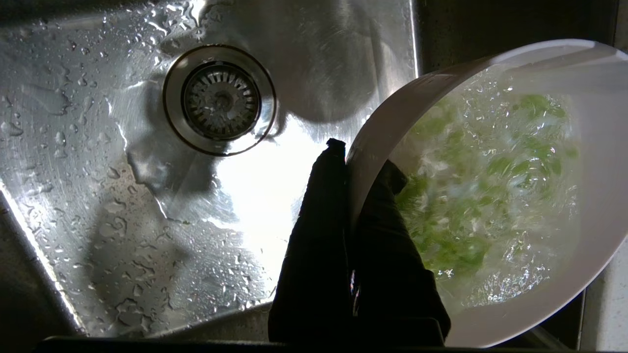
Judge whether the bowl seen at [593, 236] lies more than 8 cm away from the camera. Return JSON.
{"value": true}
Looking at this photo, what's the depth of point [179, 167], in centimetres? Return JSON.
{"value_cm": 35.6}
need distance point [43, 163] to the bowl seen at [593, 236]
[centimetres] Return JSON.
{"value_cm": 44.5}
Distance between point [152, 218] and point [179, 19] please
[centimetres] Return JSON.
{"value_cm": 21.6}
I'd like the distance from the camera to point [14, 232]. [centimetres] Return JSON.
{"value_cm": 33.2}
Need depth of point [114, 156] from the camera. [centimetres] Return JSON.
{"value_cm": 33.5}
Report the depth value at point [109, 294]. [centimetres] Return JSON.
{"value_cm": 38.2}
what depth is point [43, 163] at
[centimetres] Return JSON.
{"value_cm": 31.8}
